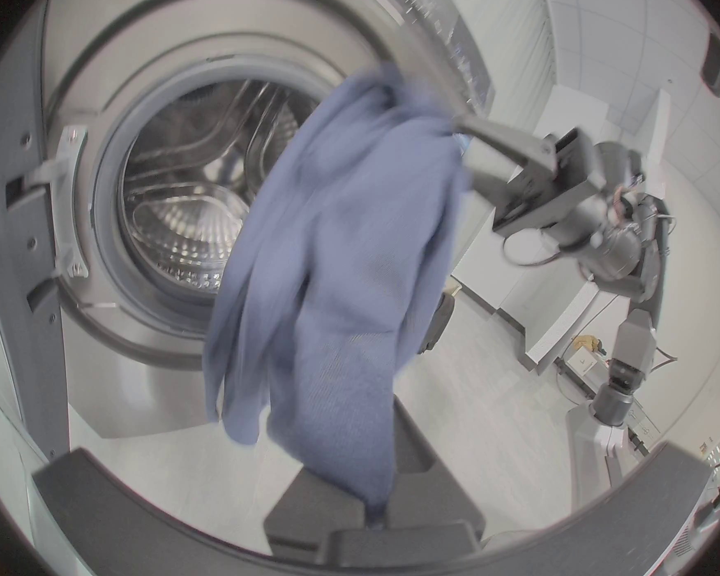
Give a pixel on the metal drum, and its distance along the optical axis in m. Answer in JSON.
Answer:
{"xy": [188, 210], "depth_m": 0.367}

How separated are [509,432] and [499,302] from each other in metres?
1.77

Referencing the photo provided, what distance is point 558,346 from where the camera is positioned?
4.260ft

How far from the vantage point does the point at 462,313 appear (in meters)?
1.78

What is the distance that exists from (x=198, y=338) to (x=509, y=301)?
9.401 feet

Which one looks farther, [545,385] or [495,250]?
[495,250]

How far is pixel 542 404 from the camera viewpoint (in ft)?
3.50

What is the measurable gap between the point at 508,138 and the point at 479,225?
2.37 m

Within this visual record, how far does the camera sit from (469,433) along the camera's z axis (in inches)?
26.28

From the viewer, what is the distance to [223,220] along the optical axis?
0.43m

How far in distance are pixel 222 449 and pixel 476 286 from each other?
2595 millimetres

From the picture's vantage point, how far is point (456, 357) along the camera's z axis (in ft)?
3.61

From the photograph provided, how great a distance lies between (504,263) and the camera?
206.8 centimetres

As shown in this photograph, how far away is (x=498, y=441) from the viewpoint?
669 mm

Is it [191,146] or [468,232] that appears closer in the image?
[191,146]

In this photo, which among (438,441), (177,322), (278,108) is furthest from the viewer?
(438,441)

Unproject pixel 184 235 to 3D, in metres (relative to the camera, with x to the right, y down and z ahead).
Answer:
(-0.386, -0.111, 0.382)

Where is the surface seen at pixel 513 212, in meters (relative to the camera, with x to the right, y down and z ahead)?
(0.127, -0.062, 0.145)
